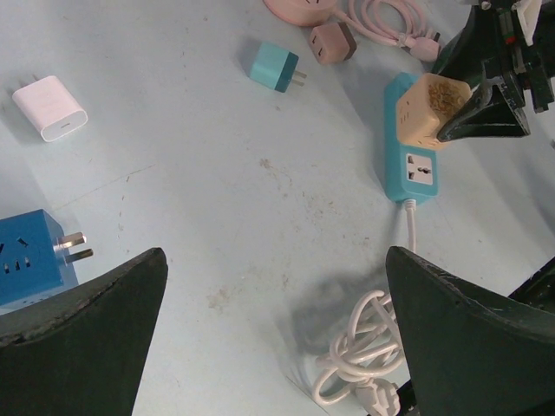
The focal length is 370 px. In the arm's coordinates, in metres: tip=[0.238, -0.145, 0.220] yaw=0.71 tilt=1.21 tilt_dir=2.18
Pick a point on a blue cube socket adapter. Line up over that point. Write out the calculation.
Blue cube socket adapter: at (9, 261)
Going straight down, the gripper lands at: (215, 297)
Offset right in the image ~ -0.149 m
Offset up in the image ~ 0.016 m
Image right, in the arm's axes = (cos(yaw), sin(yaw)) = (cos(0.71), sin(0.71)) = (0.758, 0.652)
Image up, in the arm's axes = (-sin(yaw), cos(yaw)) = (-0.652, 0.758)
Move = offset right * image right + offset up * image up = -0.149 * (0.758, 0.652) + 0.016 * (-0.652, 0.758) = (-0.123, -0.085) m
Goal = tip + move = (0.238, -0.145) + (-0.123, -0.085) = (0.115, -0.230) m
Length of the move = sqrt((-0.123)**2 + (-0.085)**2) = 0.150 m
Lined up to begin with (within 0.02 m)? 0.150 >= 0.02, so no
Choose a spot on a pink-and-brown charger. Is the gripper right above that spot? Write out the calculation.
Pink-and-brown charger: at (332, 42)
Going straight down, the gripper lands at: (215, 297)
Offset right in the image ~ 0.118 m
Offset up in the image ~ 0.297 m
Image right, in the arm's axes = (cos(yaw), sin(yaw)) = (cos(0.71), sin(0.71)) = (0.758, 0.652)
Image up, in the arm's axes = (-sin(yaw), cos(yaw)) = (-0.652, 0.758)
Move = offset right * image right + offset up * image up = 0.118 * (0.758, 0.652) + 0.297 * (-0.652, 0.758) = (-0.104, 0.302) m
Goal = tip + move = (0.238, -0.145) + (-0.104, 0.302) = (0.134, 0.157) m
Length of the move = sqrt((-0.104)**2 + 0.302**2) = 0.319 m
Lined up (within 0.02 m)? 0.319 >= 0.02, so no
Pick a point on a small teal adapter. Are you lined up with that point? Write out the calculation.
Small teal adapter: at (273, 66)
Going straight down, the gripper lands at: (215, 297)
Offset right in the image ~ 0.045 m
Offset up in the image ~ 0.245 m
Image right, in the arm's axes = (cos(yaw), sin(yaw)) = (cos(0.71), sin(0.71)) = (0.758, 0.652)
Image up, in the arm's axes = (-sin(yaw), cos(yaw)) = (-0.652, 0.758)
Move = offset right * image right + offset up * image up = 0.045 * (0.758, 0.652) + 0.245 * (-0.652, 0.758) = (-0.126, 0.215) m
Goal = tip + move = (0.238, -0.145) + (-0.126, 0.215) = (0.112, 0.070) m
Length of the move = sqrt((-0.126)**2 + 0.215**2) = 0.249 m
Lined up (within 0.02 m)? 0.249 >= 0.02, so no
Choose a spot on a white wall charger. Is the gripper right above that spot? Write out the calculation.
White wall charger: at (49, 107)
Going straight down, the gripper lands at: (215, 297)
Offset right in the image ~ -0.157 m
Offset up in the image ~ 0.156 m
Image right, in the arm's axes = (cos(yaw), sin(yaw)) = (cos(0.71), sin(0.71)) = (0.758, 0.652)
Image up, in the arm's axes = (-sin(yaw), cos(yaw)) = (-0.652, 0.758)
Move = offset right * image right + offset up * image up = -0.157 * (0.758, 0.652) + 0.156 * (-0.652, 0.758) = (-0.221, 0.016) m
Goal = tip + move = (0.238, -0.145) + (-0.221, 0.016) = (0.017, -0.129) m
Length of the move = sqrt((-0.221)**2 + 0.016**2) = 0.222 m
Lined up (within 0.02 m)? 0.222 >= 0.02, so no
